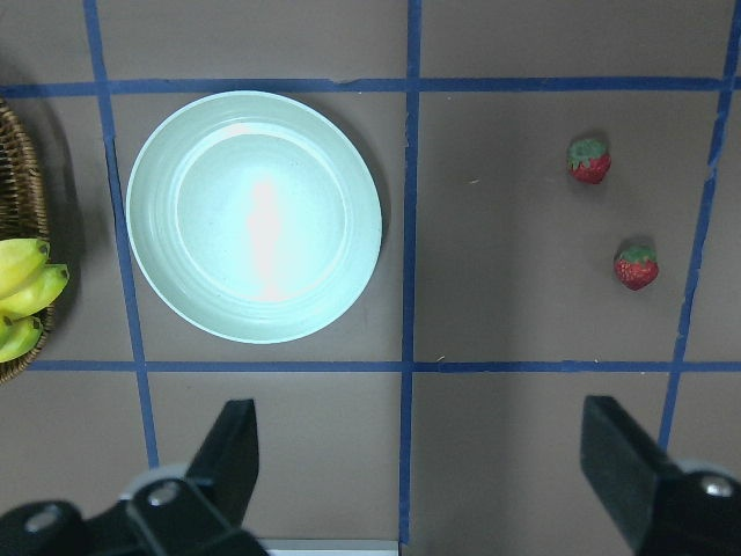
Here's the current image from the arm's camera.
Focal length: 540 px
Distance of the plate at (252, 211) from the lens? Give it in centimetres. 43.6 centimetres.
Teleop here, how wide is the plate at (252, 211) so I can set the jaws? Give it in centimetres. 19.8 centimetres.
